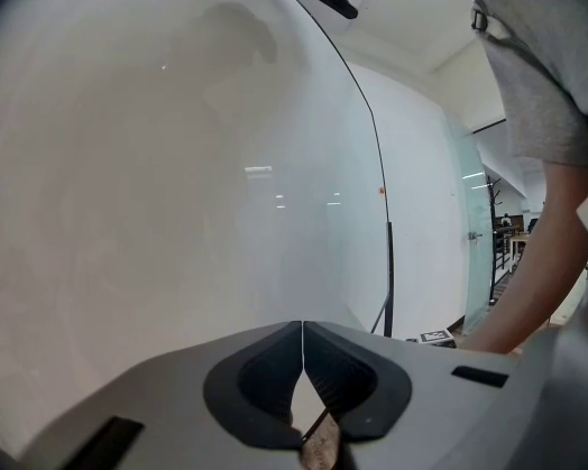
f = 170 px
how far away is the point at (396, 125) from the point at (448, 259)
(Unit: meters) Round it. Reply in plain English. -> Approximately 1.18 meters.
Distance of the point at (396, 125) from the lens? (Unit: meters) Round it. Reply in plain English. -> 1.03 meters or so.
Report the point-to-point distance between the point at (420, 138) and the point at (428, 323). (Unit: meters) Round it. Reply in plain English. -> approx 1.53 meters
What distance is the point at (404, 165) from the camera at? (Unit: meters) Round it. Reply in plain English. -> The point at (404, 165) sits about 1.02 meters away.
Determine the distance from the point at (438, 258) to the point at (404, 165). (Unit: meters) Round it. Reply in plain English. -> 0.78 meters or so.
